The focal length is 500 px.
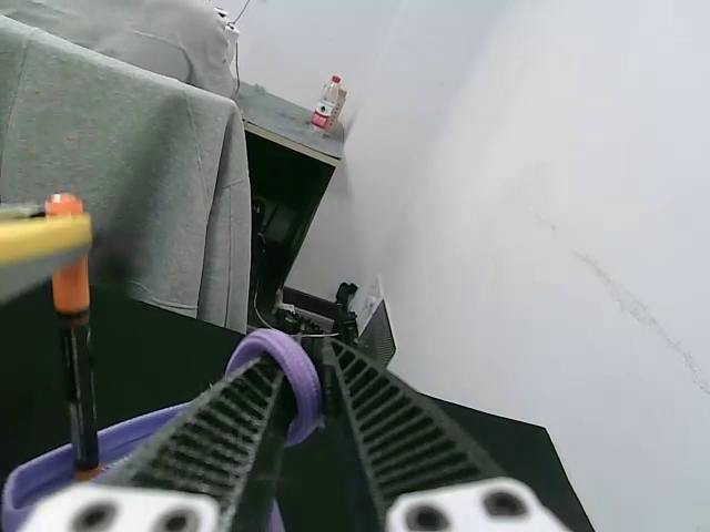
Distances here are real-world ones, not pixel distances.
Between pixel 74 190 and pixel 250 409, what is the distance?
697mm

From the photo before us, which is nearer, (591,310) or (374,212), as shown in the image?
(591,310)

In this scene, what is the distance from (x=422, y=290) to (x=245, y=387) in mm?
1324

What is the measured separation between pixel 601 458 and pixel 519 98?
906 mm

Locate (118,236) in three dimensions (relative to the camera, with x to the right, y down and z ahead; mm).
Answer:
(-354, -37, 776)

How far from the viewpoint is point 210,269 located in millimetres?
809

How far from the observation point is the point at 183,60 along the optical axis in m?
0.974

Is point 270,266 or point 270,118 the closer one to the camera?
point 270,118

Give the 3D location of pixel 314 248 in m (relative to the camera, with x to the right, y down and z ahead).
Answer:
(-0.132, -0.048, 2.040)

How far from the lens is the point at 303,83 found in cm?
192.4

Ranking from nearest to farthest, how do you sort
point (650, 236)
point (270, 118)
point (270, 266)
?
point (650, 236)
point (270, 118)
point (270, 266)

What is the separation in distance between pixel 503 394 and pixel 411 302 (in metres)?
0.574

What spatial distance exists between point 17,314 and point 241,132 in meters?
0.398

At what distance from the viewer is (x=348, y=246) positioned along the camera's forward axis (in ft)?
6.575

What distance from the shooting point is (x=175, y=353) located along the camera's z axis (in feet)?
1.851

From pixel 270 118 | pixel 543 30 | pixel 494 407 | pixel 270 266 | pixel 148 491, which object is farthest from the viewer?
pixel 270 266

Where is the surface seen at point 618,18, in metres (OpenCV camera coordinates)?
(0.530, -0.473, 0.975)

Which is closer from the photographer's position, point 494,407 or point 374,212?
point 494,407

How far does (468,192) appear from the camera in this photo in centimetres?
135.2

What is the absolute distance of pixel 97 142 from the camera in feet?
2.219

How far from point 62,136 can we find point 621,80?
0.916 meters

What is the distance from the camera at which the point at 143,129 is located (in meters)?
0.696

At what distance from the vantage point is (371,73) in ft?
6.056
